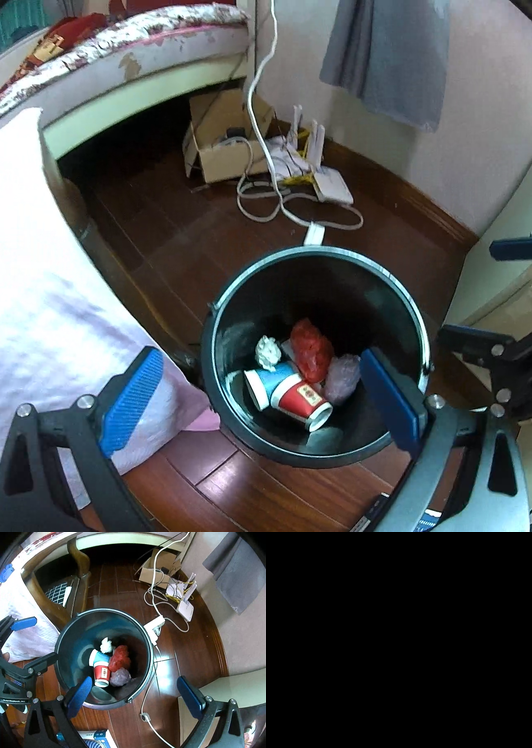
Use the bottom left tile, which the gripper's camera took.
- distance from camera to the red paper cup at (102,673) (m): 0.344
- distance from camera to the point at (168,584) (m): 0.567
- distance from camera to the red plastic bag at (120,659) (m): 0.363
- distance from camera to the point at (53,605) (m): 0.195
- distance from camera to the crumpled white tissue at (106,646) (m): 0.379
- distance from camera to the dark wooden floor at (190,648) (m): 0.501
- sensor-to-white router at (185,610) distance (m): 0.525
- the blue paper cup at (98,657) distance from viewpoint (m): 0.383
